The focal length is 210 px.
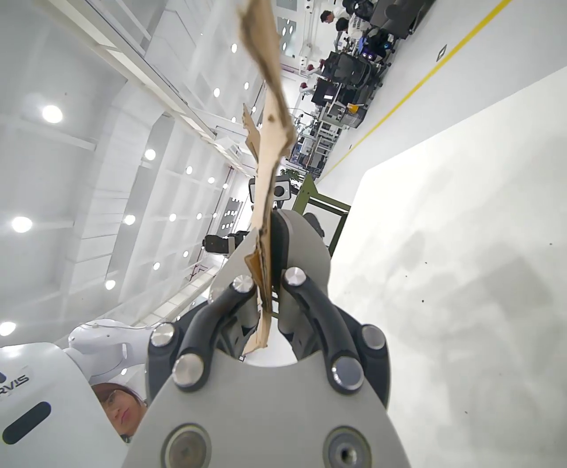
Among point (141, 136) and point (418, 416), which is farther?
point (141, 136)

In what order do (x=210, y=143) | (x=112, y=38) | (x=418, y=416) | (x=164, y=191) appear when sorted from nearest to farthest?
(x=418, y=416)
(x=112, y=38)
(x=164, y=191)
(x=210, y=143)

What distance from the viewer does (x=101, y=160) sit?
10.971ft

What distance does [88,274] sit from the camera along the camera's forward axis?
3.621 metres

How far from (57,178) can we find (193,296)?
435.4cm

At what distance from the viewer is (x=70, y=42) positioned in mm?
2411

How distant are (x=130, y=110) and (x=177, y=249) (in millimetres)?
3596

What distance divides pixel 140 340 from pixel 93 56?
4.158 metres

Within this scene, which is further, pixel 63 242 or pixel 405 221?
pixel 63 242

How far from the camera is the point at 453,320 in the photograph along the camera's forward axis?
0.208 metres

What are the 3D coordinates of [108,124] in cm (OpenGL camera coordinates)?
(-277.4, 160.0, -331.0)

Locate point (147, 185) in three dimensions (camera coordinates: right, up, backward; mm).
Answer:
(-2733, 779, -4363)

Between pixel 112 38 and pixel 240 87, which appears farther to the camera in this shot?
pixel 240 87

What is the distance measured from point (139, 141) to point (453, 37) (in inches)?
182.36

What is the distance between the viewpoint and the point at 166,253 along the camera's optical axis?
17.940ft

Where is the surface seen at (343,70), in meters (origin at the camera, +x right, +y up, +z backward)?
(0.894, 2.075, -2.809)

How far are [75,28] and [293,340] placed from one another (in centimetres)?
415.3

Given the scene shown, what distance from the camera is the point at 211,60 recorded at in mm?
4569

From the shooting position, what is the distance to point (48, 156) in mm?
2750

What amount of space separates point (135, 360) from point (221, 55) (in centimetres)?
608.5

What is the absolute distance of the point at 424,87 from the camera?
1.780 metres

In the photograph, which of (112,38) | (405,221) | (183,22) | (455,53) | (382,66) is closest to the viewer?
(405,221)

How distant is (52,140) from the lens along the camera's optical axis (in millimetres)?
2716
